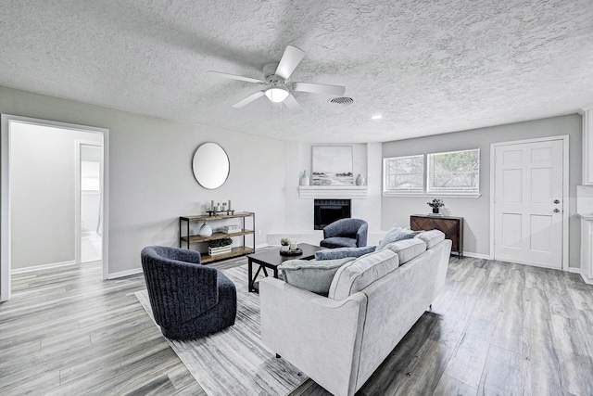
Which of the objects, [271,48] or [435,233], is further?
[435,233]

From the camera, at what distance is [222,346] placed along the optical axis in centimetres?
204

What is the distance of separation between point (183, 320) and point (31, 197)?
12.0 ft

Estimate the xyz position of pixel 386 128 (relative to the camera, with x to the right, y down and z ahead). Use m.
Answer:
(1.67, -1.28, 4.66)

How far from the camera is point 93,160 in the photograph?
5512 mm

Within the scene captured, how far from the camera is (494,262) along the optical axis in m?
4.35

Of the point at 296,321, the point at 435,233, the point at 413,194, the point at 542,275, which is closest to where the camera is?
the point at 296,321

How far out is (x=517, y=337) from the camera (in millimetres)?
2162

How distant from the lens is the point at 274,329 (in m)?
1.79

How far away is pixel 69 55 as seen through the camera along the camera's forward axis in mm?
2191

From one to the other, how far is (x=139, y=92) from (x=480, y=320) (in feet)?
14.5

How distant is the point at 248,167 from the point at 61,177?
3.01m

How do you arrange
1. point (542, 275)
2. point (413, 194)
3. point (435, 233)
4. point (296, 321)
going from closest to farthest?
1. point (296, 321)
2. point (435, 233)
3. point (542, 275)
4. point (413, 194)

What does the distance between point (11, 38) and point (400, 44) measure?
3022mm

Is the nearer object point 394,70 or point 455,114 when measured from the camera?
point 394,70

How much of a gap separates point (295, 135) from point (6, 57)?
157 inches

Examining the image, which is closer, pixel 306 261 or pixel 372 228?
pixel 306 261

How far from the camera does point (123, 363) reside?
6.05ft

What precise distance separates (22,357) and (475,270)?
17.4ft

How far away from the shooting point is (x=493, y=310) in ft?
8.69

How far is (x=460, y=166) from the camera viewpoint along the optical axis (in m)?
4.93

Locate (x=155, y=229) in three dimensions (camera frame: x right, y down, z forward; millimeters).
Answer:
(-2234, 498, 3984)

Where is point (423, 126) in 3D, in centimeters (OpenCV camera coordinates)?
(227, -127, 448)
